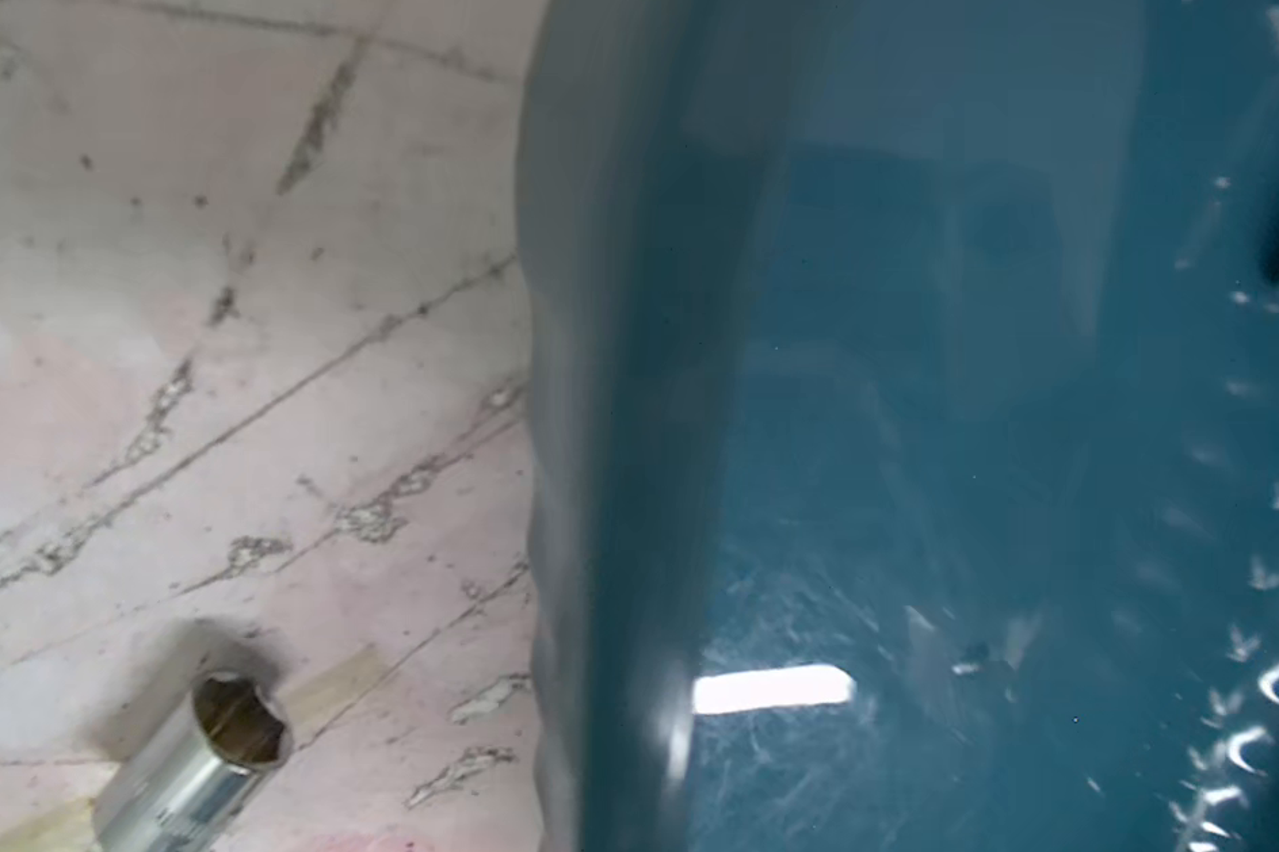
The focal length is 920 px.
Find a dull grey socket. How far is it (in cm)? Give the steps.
Position in the image: (216, 748)
Edges: (148, 740), (234, 815)
Apparent size = √((234 - 148)² + (815 - 740)²) = 114 px
Real size ≈ 1.6 cm
Distance = focal length × real size / apparent size = 920 × 1.6 / 114 = 12.9 cm
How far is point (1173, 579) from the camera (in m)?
0.148
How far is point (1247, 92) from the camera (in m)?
0.113
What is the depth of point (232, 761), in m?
0.129
